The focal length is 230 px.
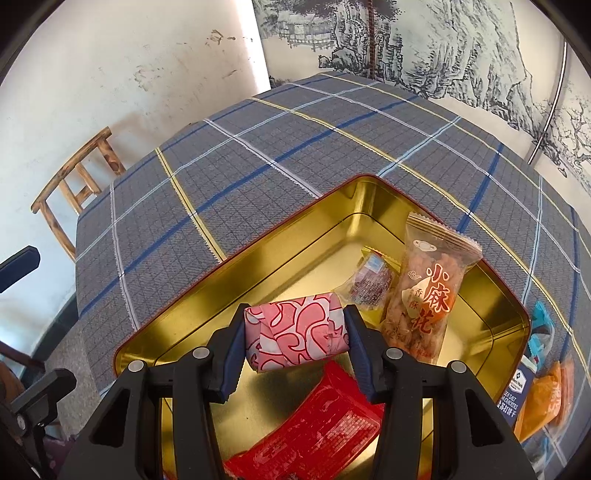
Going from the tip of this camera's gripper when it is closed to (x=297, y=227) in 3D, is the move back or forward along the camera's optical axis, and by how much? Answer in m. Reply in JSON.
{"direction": "forward", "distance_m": 0.023}

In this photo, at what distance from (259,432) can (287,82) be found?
0.988 metres

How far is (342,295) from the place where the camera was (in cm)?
14.5

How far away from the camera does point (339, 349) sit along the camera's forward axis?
0.097 m

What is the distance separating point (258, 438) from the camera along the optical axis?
0.114m

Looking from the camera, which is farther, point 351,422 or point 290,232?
point 290,232

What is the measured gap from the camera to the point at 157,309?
0.172 meters

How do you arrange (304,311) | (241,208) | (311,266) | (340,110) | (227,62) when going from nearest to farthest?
(304,311) < (311,266) < (241,208) < (340,110) < (227,62)

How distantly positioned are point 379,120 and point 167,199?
0.321 m

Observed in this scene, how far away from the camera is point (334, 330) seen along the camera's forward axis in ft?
0.324

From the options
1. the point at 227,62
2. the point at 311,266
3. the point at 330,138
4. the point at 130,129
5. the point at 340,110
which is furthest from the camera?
the point at 227,62

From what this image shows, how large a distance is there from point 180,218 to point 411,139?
31.3cm

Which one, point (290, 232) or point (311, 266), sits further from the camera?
point (311, 266)

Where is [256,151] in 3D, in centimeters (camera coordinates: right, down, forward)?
(-5.2, -12.8, 27.1)

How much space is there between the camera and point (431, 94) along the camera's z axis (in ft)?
1.324

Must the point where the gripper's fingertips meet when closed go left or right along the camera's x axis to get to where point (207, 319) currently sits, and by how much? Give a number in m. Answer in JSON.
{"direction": "left", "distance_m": 0.068}

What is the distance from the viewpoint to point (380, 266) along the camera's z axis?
0.145 meters

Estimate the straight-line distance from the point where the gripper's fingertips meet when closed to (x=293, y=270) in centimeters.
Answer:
5.2

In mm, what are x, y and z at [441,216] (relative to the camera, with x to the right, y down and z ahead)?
(143, -33, 191)

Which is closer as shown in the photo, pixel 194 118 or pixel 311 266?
pixel 311 266

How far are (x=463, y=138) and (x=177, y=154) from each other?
1.534ft

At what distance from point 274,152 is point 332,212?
14.6 cm

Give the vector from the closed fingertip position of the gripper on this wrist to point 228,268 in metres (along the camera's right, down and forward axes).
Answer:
(-0.043, -0.025, 0.005)

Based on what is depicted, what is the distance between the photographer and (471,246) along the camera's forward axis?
0.373 ft

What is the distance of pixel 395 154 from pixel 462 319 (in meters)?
0.204

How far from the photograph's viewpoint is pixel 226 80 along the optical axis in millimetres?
722

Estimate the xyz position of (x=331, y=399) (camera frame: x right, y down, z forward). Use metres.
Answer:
(0.021, 0.089, 0.114)
